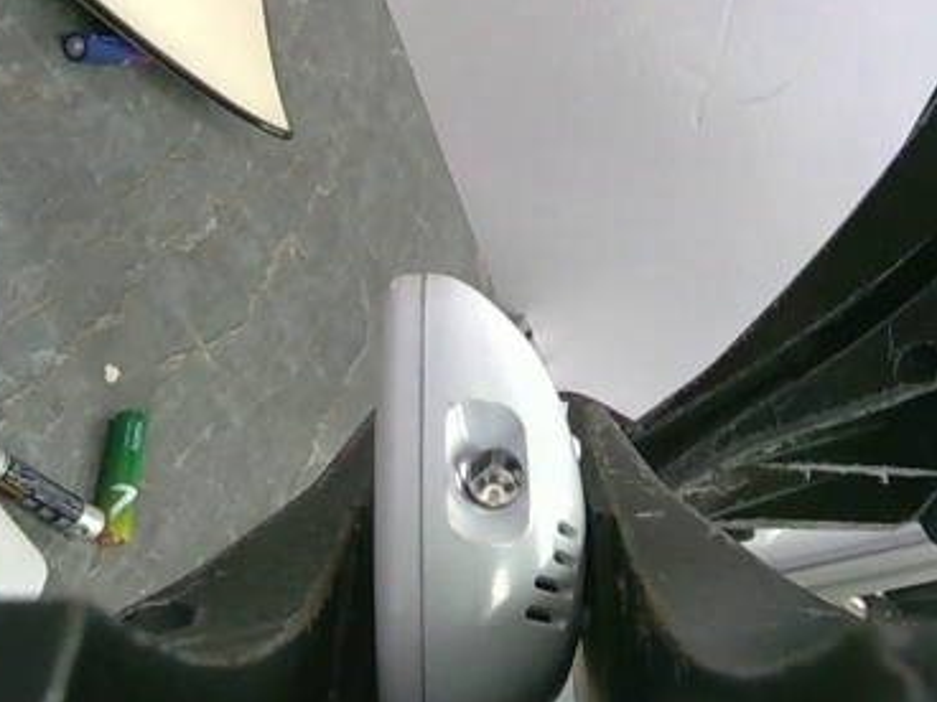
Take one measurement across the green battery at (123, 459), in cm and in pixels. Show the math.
Physical span: about 4.3 cm
Endpoints: (111, 546), (131, 410)
Span in pixels = sqrt((131 - 111)^2 + (546 - 410)^2) = 137 px
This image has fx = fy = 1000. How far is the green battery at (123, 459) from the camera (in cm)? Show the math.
Depth = focal length * physical span / span in pixels = 1000 * 4.3 / 137 = 31.4 cm
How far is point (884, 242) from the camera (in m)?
0.20
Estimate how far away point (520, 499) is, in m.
0.09
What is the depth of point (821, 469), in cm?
22.0
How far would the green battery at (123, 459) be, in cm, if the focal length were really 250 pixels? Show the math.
Depth = focal length * physical span / span in pixels = 250 * 4.3 / 137 = 7.8 cm
